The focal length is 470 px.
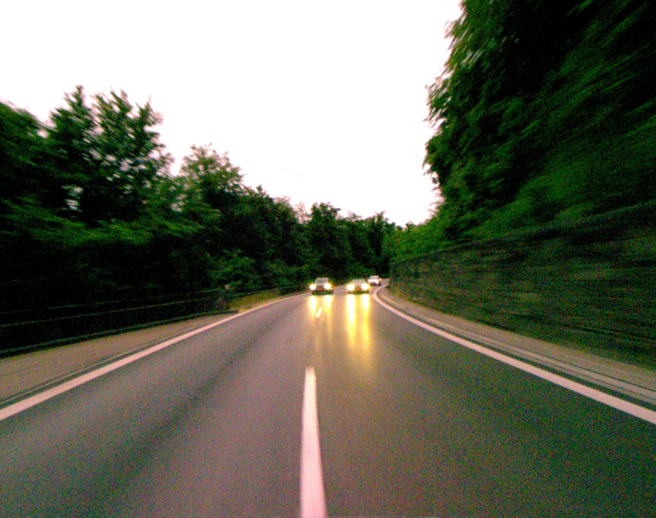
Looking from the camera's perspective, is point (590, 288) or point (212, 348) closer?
point (590, 288)

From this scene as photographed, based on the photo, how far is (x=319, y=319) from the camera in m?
19.2

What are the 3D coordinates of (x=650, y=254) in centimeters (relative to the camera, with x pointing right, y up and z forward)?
(467, 4, 748)

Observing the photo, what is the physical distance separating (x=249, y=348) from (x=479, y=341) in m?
5.78

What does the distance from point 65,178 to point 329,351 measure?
29.4 metres

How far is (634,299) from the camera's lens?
776 cm

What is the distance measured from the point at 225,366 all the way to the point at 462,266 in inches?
398

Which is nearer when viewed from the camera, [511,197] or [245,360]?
[245,360]

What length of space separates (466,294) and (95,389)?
12213 mm

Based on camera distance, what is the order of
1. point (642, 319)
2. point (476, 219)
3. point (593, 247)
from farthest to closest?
point (476, 219), point (593, 247), point (642, 319)

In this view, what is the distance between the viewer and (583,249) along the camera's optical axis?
9.24m

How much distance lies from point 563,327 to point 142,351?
9.40 metres

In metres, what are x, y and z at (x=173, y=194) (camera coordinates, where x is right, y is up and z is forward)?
(-11.55, 4.75, 33.50)

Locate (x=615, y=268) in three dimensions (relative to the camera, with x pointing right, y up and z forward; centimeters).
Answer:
(462, -18, 822)

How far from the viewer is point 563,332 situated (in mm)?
9739

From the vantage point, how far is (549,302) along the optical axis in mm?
10305

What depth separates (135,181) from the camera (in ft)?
125

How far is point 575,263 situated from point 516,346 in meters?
2.48

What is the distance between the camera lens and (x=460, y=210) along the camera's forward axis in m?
40.8

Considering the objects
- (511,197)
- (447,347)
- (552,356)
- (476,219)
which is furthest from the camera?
(476,219)

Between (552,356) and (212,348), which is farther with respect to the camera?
(212,348)

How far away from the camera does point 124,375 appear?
26.4 feet

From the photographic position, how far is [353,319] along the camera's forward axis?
61.8ft
